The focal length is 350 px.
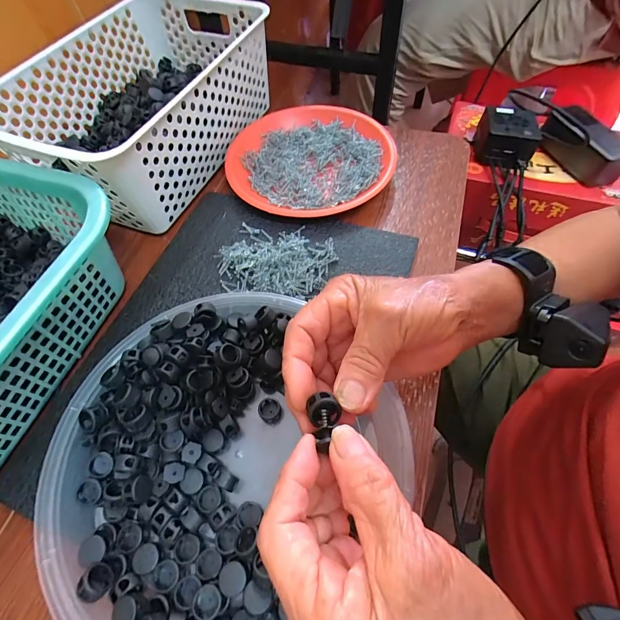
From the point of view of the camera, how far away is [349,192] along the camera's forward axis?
0.39 meters

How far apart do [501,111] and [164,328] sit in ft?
1.86

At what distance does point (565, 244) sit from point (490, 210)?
0.32m

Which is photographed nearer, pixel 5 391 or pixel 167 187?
pixel 5 391

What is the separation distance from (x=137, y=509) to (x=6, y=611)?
0.367 ft

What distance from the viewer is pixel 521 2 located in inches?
23.93

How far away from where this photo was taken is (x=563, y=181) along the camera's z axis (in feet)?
1.71

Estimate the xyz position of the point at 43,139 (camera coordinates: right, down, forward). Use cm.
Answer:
(-30.8, -19.7, 40.0)

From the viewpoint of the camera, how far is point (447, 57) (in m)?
0.67

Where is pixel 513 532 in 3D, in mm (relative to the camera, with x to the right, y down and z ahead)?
(177, 193, 300)

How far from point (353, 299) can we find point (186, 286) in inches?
7.79

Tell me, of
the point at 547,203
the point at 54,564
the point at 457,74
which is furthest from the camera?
the point at 457,74

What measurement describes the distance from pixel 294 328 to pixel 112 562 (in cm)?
18.9

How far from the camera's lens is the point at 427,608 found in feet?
0.38

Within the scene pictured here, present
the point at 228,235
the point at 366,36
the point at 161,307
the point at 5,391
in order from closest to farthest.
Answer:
the point at 5,391
the point at 161,307
the point at 228,235
the point at 366,36

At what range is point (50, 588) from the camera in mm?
192

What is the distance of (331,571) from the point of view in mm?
126

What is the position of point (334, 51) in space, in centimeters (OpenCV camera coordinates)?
(4.1, -42.9, 57.4)

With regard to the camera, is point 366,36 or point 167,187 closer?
point 167,187

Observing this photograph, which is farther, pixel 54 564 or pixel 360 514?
pixel 54 564

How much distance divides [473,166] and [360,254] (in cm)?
31.8

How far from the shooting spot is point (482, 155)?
52.9 cm

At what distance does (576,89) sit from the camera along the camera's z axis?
2.227ft
